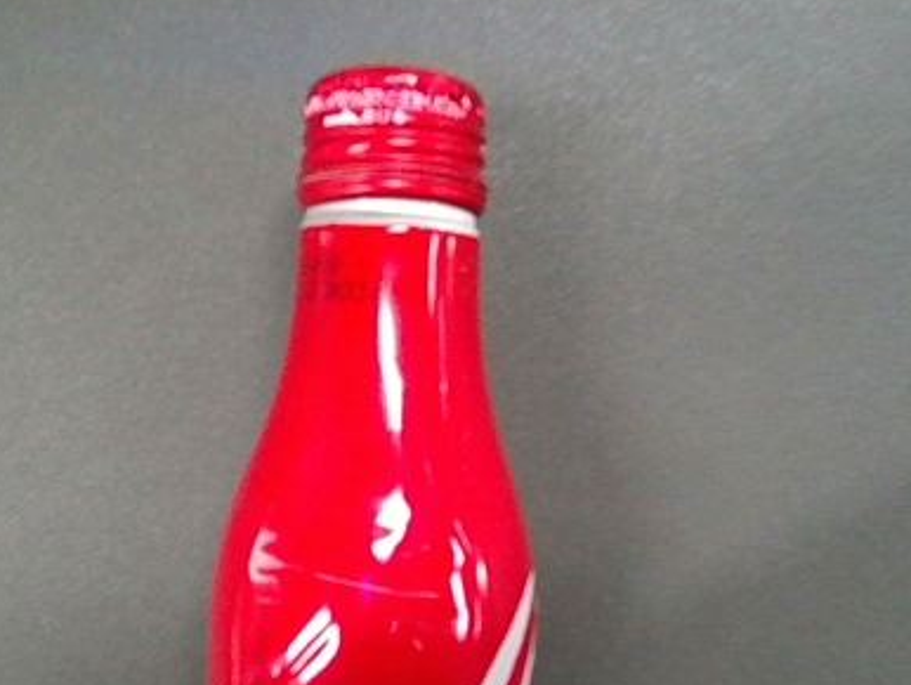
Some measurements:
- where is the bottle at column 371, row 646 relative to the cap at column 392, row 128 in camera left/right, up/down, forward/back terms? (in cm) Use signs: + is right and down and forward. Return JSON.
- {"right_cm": -0.3, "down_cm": 6.7, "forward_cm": -0.5}
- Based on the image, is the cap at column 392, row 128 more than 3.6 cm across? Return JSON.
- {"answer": false}
